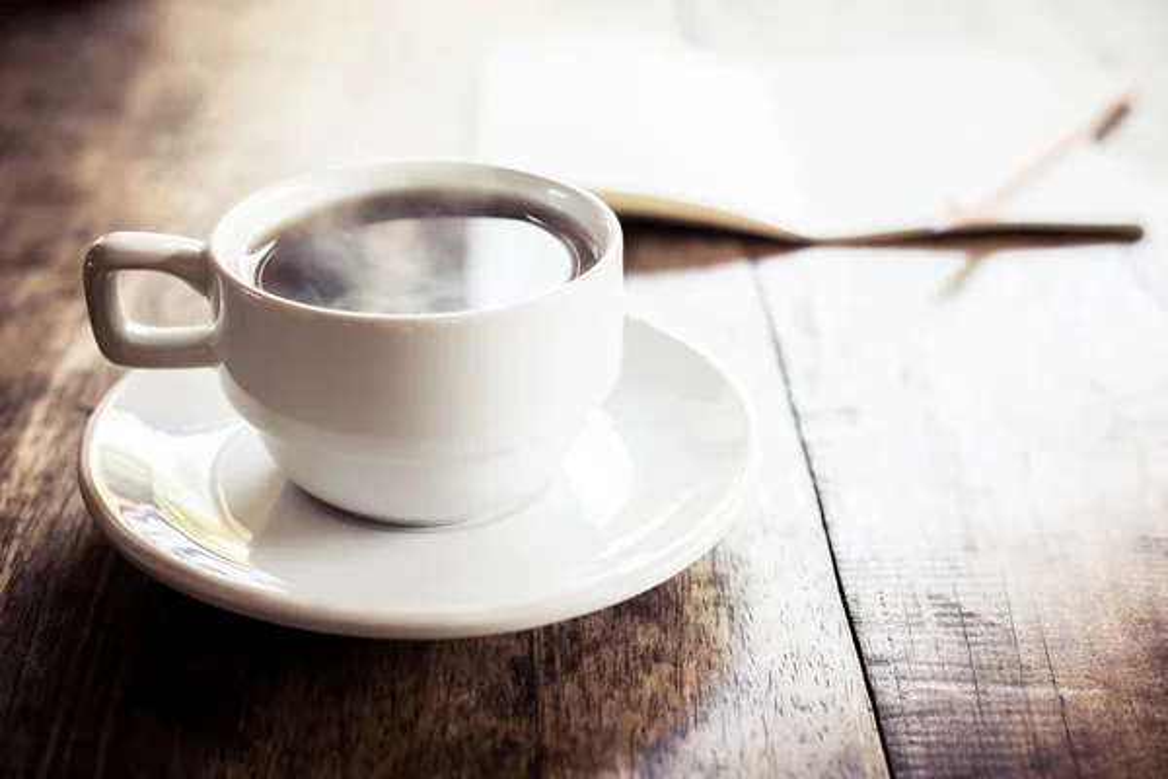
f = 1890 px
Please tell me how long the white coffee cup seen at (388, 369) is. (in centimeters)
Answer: Approximately 10.7 centimetres.
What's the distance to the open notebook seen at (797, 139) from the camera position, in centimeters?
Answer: Approximately 65.6 centimetres.
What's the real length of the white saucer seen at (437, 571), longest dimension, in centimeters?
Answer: Approximately 13.5 centimetres.
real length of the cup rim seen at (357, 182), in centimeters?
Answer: Approximately 9.2 centimetres.
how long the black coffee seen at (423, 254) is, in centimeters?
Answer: Approximately 7.6 centimetres.
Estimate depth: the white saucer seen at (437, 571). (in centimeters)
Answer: Approximately 38.1 centimetres.
